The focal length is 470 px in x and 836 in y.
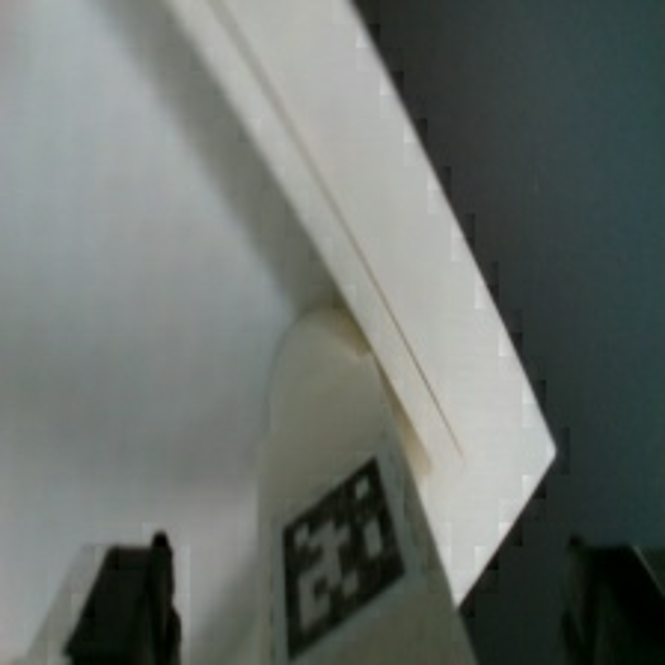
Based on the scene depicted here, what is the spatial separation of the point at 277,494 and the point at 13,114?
85mm

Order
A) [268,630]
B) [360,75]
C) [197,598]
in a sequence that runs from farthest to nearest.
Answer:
1. [197,598]
2. [360,75]
3. [268,630]

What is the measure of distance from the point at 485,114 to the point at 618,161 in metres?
0.048

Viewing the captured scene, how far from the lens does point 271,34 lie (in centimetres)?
9.9

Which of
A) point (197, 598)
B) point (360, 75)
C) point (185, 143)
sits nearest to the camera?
point (360, 75)

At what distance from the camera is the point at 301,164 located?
10.5cm

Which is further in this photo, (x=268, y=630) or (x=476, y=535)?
(x=476, y=535)

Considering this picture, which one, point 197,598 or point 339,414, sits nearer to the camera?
point 339,414

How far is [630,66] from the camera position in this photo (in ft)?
0.480

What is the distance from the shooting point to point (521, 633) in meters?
0.181

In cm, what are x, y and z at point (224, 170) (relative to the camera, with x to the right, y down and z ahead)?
(-3.1, -2.4, 12.6)

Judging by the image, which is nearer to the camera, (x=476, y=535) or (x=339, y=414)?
(x=339, y=414)

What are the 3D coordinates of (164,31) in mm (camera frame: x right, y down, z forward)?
(-43, -42, 118)

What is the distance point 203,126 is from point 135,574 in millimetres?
71

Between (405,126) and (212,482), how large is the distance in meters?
0.083

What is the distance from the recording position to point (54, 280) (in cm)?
12.4

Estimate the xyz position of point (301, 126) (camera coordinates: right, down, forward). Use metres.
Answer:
(-0.008, -0.025, 0.103)

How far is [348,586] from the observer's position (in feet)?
0.251

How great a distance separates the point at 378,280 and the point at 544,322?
0.074 meters

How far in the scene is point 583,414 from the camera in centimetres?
16.7

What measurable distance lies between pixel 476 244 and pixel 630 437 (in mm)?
78

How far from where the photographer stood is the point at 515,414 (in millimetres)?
127

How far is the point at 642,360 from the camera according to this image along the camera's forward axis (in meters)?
0.167
